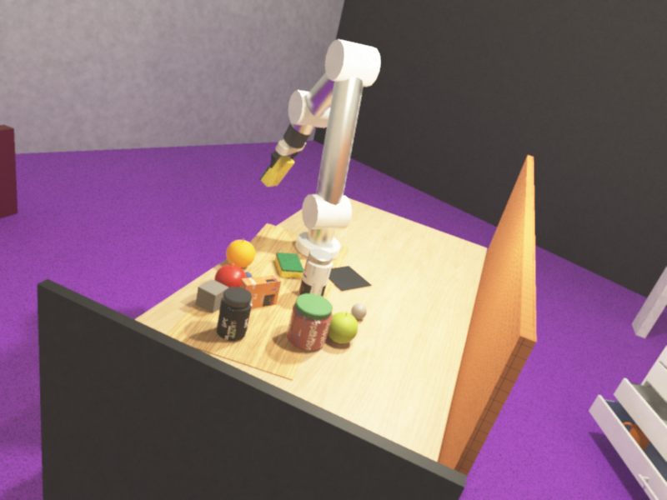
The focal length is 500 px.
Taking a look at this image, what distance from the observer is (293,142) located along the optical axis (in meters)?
1.626

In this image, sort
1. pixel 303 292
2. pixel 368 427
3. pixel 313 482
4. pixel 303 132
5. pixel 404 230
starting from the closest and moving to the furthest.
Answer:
pixel 313 482, pixel 368 427, pixel 303 292, pixel 303 132, pixel 404 230

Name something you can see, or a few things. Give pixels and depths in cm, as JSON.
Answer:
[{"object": "sponge", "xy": [277, 172], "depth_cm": 171.5}, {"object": "tile", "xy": [347, 278], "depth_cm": 140.6}, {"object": "jar", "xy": [309, 322], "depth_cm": 104.3}, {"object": "block", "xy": [210, 295], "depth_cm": 110.4}]

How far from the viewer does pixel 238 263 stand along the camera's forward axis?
4.244ft

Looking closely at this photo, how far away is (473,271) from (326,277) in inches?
25.72

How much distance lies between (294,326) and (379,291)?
399mm

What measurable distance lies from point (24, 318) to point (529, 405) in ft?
7.250

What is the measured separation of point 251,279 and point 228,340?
16.6cm

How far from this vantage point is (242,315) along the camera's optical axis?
1.019 m

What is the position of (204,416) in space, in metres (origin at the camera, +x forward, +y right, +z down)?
(0.740, -0.191, 0.247)

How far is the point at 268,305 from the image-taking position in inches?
47.04

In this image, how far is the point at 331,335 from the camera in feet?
3.654

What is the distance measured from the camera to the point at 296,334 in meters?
1.065

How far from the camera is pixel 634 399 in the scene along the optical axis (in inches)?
79.12

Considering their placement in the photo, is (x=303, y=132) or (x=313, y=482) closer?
(x=313, y=482)

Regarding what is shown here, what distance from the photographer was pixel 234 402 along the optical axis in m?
0.708

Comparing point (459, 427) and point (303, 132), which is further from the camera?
point (303, 132)

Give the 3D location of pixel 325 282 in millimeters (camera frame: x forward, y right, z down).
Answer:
(1244, -20, 80)
